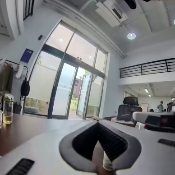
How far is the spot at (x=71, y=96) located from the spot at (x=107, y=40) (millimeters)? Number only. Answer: 3803
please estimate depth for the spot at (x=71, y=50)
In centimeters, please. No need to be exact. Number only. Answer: 294
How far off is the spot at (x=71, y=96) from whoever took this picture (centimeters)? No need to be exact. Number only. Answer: 290
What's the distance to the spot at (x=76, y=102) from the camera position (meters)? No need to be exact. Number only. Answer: 3.37
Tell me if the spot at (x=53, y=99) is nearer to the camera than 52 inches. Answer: No
